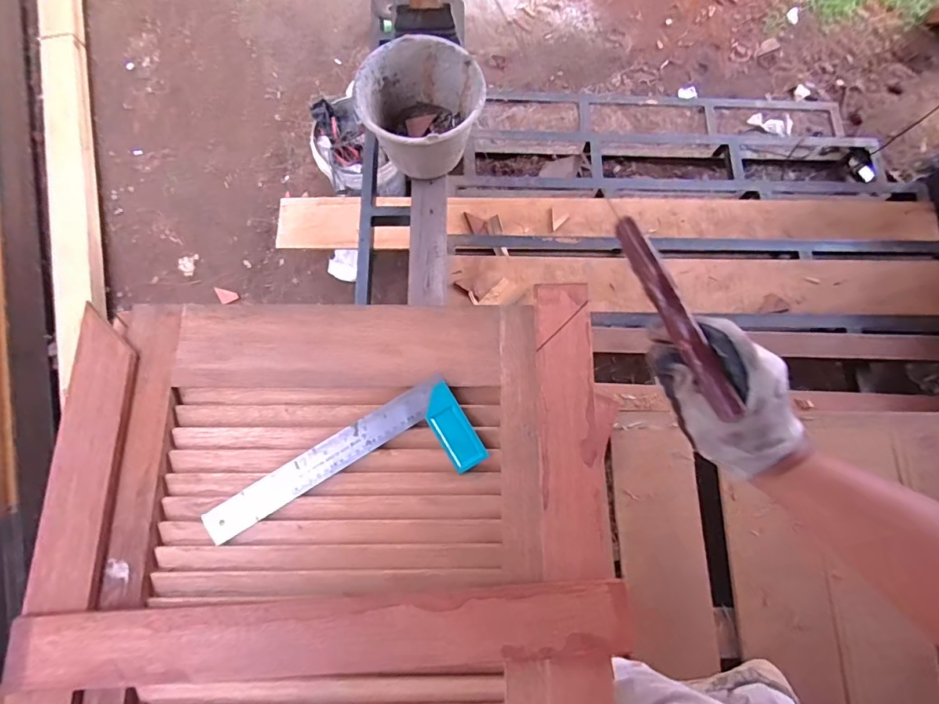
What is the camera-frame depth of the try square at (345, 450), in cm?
51.3
